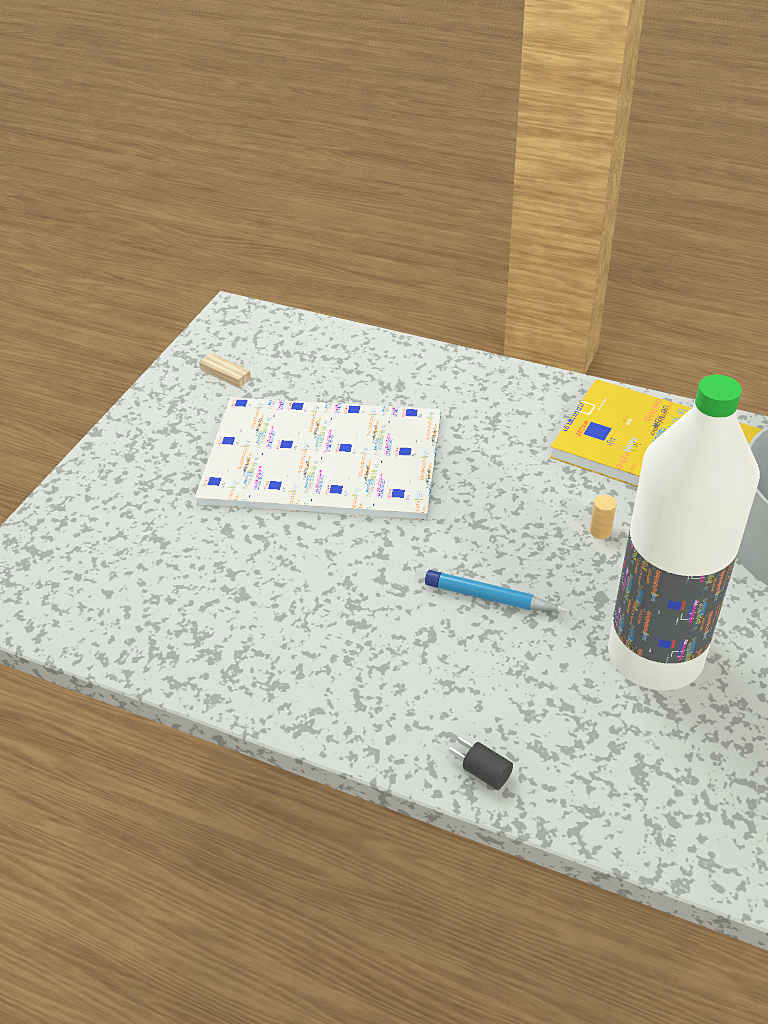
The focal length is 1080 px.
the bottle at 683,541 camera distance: 32.8 inches.
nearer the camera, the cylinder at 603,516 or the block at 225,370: The cylinder.
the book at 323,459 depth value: 46.5 inches.
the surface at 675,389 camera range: 105.0 inches.
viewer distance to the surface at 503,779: 35.3 inches.
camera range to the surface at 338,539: 43.8 inches.
